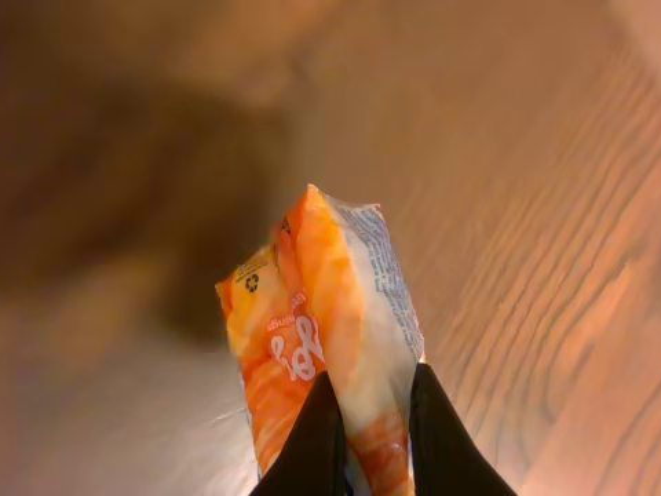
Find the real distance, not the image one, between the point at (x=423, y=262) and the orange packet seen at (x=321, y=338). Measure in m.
0.110
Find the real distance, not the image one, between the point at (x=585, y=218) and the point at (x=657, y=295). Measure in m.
0.074
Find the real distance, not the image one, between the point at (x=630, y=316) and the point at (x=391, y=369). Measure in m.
0.215
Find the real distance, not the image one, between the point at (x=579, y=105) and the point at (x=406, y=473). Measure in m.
0.213
